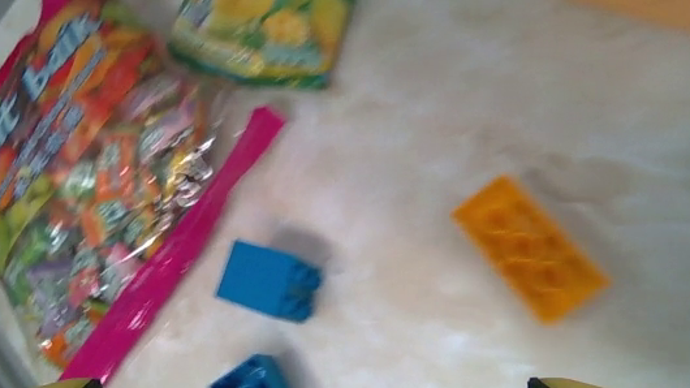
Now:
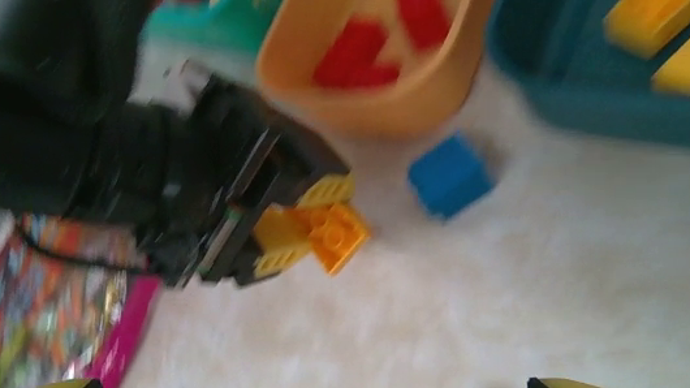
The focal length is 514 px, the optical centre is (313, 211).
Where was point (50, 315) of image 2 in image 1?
[86, 176]
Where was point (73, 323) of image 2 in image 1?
[120, 195]
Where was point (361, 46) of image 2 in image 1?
out of view
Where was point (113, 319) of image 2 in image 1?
[179, 203]
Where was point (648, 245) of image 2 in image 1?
out of view
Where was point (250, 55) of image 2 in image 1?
out of view
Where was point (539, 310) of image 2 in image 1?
out of view
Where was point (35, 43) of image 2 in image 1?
out of view
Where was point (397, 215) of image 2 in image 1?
[667, 167]
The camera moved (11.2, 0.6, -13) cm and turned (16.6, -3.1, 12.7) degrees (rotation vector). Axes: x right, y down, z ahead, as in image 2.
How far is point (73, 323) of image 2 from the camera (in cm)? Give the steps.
Match in image 1: (120, 195)
Lens distortion: small
Corrected for the turn = (120, 195) rotated by (-16.6, 3.1, -12.7) degrees = (161, 386)
Parallax in x = 161 - 73 = 88 px
Pixels from centre = 161 - 313 = -152 px
Depth = (focal length * move right - pixels from centre * move ahead) / parallax = (514 * 11.2 - (-152) * (-13)) / 88 = (5756.8 - 1976) / 88 = 3780.8 / 88 = 43.0 cm
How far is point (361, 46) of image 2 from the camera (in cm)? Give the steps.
Match in image 1: out of view, so can't triangulate
Estimated depth ~ 41.2 cm
